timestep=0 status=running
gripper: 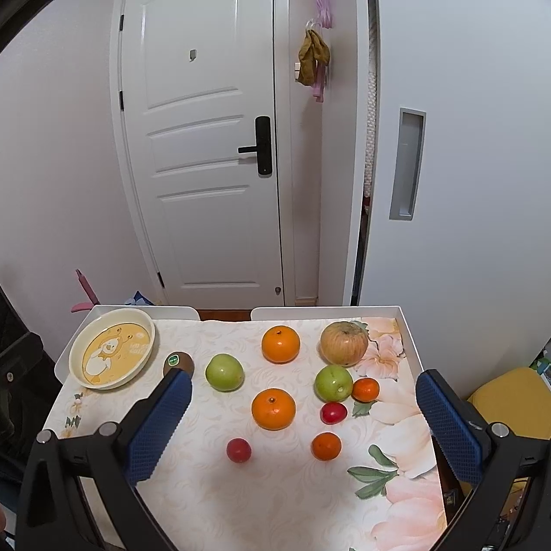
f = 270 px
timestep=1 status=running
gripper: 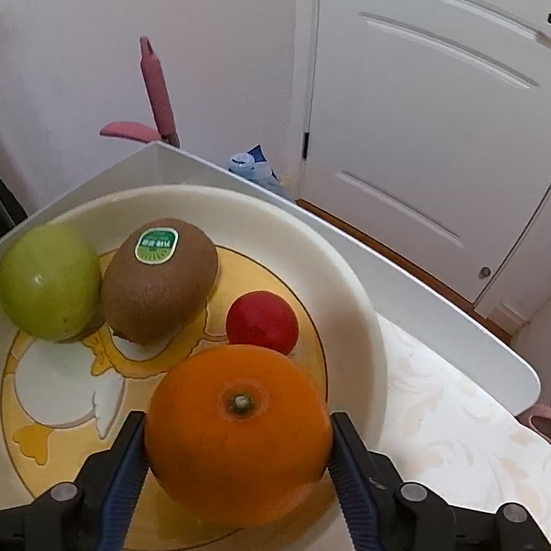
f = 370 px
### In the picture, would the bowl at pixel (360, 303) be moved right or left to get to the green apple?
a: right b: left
b

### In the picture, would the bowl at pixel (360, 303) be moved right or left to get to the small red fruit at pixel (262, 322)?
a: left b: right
a

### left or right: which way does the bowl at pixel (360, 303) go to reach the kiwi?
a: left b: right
a

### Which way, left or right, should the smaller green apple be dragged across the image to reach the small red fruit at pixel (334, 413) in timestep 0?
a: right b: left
a

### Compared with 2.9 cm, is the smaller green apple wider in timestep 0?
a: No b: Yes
b

